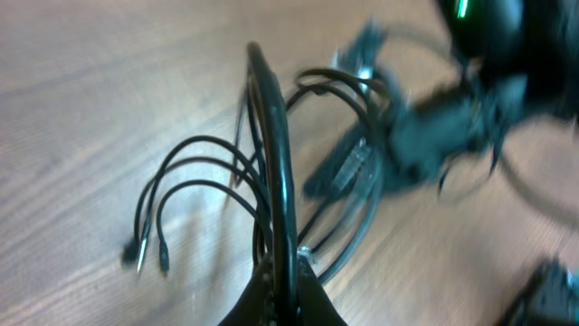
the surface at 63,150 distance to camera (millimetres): 316
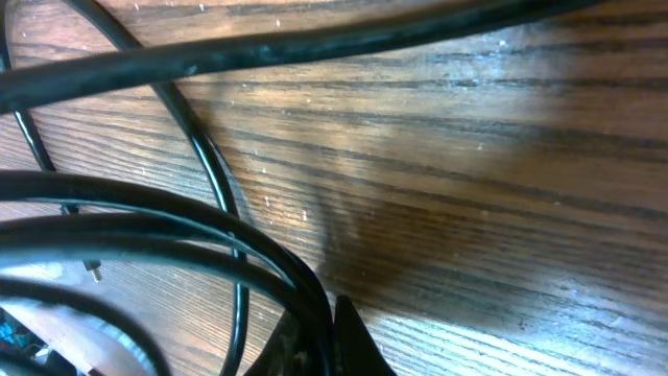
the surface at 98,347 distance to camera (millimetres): 332
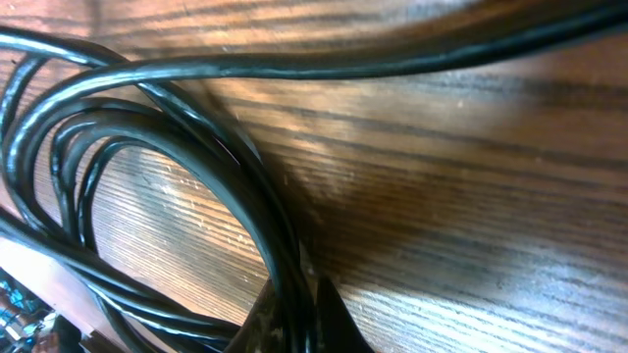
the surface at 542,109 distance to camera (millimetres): 50
